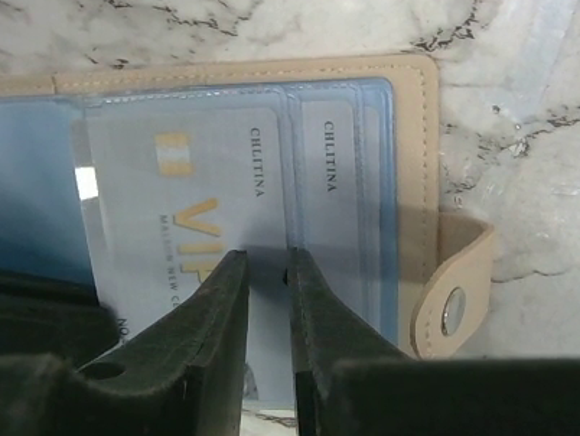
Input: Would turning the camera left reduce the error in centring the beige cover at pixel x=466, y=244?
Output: no
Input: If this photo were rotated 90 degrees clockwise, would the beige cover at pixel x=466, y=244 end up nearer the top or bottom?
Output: bottom
